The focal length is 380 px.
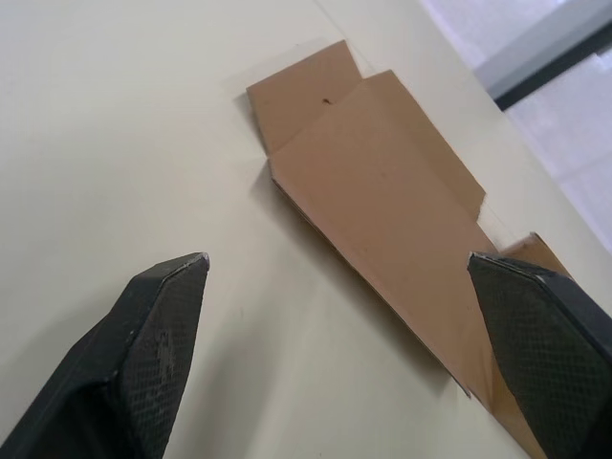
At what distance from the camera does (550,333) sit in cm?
6.7

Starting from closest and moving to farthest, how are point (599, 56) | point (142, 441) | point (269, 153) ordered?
point (142, 441) → point (269, 153) → point (599, 56)

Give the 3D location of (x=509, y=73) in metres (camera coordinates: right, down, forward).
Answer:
(0.397, -0.311, 0.740)

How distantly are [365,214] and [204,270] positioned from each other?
0.134 m

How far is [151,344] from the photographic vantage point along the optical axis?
6.4 centimetres

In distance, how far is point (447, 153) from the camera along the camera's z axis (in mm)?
352

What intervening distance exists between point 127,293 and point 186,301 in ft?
0.047

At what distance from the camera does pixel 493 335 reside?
8.8cm

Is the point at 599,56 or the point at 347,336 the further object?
the point at 599,56

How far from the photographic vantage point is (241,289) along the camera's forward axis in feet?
0.483

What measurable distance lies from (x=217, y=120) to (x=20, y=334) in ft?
0.402

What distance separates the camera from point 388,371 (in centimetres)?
18.1

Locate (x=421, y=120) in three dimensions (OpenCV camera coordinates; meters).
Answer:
(0.103, -0.100, 0.343)

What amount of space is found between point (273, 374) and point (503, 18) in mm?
798

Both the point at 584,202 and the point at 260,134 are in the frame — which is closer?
the point at 260,134

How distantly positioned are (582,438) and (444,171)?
0.297 metres

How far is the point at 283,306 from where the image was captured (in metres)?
0.158

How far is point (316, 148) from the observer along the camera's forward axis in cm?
21.4

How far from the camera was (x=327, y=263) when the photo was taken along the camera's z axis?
7.27 inches

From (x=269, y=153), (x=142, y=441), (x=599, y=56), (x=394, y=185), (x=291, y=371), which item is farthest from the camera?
(x=599, y=56)

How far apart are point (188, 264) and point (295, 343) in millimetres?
82

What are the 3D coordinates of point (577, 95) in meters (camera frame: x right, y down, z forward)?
(0.516, -0.261, 0.718)

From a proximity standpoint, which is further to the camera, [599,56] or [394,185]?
[599,56]
